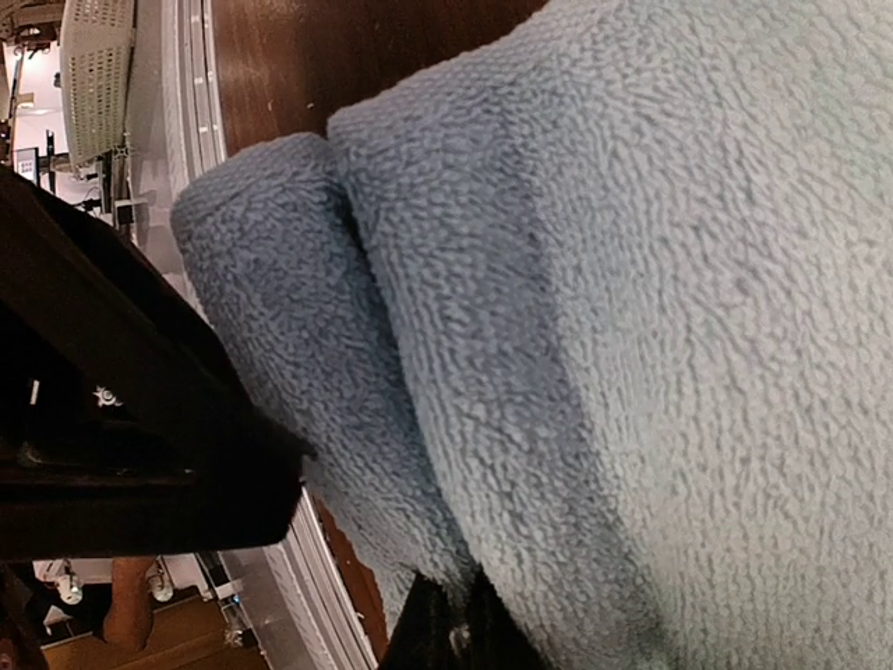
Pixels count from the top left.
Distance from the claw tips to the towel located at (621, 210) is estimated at 8.2 centimetres.
